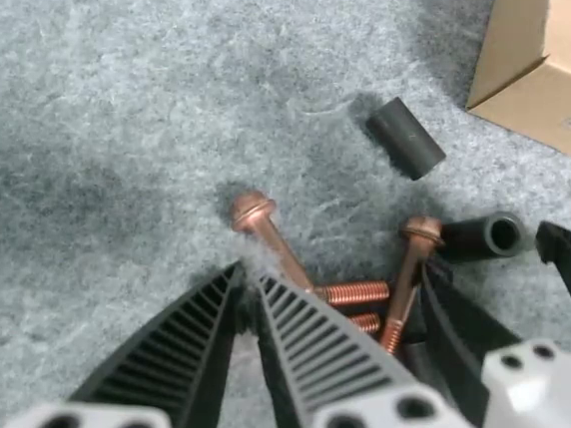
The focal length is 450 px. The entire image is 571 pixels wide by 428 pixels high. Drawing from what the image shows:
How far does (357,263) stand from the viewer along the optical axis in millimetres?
189

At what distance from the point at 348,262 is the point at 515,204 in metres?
0.083

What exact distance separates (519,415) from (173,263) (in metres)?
0.124

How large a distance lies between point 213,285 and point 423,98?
13.9 centimetres

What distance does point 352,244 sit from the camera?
0.190m

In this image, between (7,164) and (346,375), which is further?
(7,164)

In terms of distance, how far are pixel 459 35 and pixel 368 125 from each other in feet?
0.231

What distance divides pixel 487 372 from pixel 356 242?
85 mm

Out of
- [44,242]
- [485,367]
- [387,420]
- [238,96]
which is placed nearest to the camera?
[387,420]

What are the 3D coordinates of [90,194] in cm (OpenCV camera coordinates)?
(-7.7, -0.8, 17.5)

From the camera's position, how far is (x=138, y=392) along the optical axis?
0.086 metres

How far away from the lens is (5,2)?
0.181m

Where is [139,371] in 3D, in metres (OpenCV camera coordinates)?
(-0.029, 0.031, 0.090)

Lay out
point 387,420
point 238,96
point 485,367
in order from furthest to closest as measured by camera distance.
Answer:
1. point 238,96
2. point 485,367
3. point 387,420

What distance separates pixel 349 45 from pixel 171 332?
0.156m

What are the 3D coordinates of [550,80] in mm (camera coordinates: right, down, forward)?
(99, -50, 172)

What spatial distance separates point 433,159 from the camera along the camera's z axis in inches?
7.40

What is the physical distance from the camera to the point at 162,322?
4.13 inches

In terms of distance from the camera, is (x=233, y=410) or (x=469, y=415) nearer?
(x=469, y=415)

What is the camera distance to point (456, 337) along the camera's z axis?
0.398ft

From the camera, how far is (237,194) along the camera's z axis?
18.6 cm

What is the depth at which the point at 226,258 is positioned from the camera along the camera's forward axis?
180mm

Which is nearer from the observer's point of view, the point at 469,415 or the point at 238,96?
the point at 469,415
